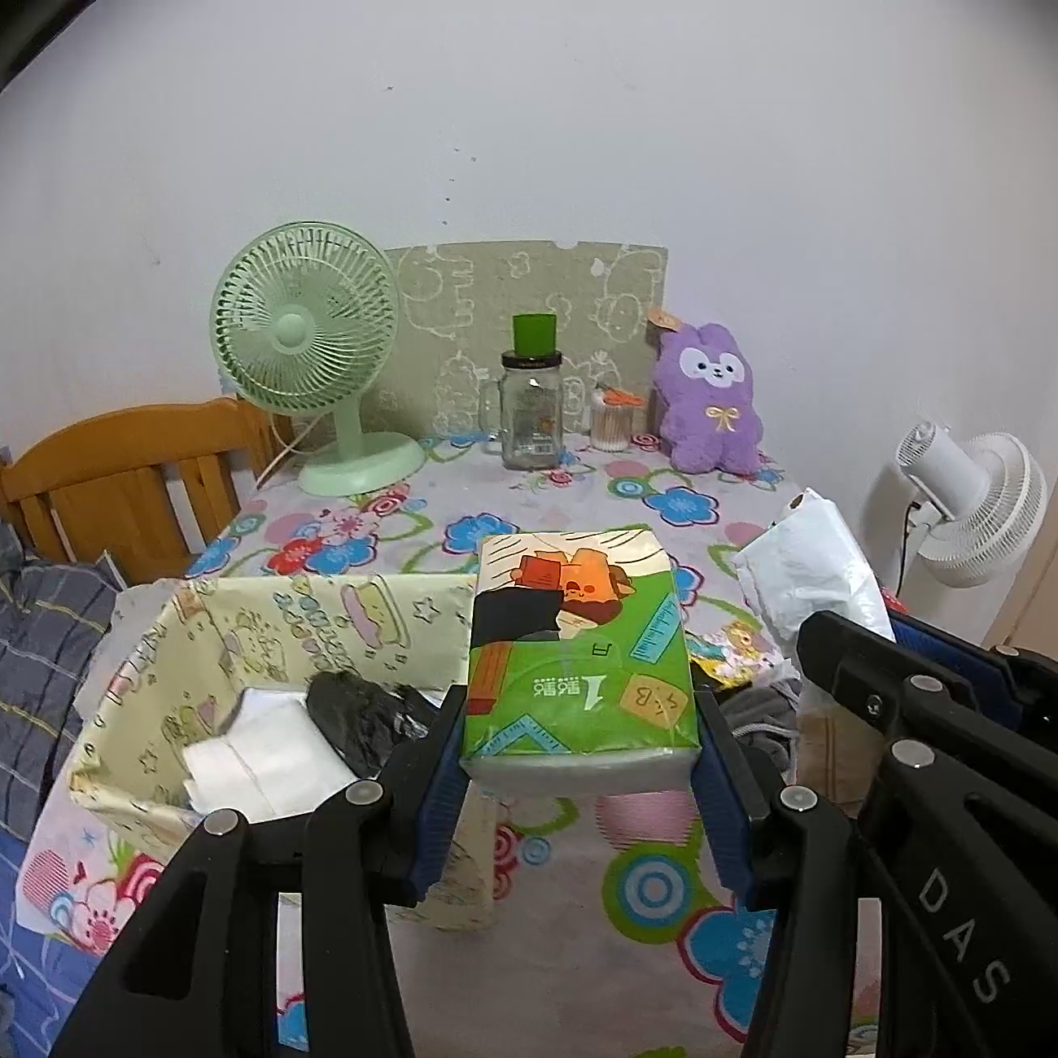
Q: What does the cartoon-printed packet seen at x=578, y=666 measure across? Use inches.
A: 2.0
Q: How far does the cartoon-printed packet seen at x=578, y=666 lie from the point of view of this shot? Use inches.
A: 4.4
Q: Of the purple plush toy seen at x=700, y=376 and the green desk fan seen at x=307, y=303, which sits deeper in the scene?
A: purple plush toy
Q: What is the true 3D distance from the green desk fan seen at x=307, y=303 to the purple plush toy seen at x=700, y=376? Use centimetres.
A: 46.9
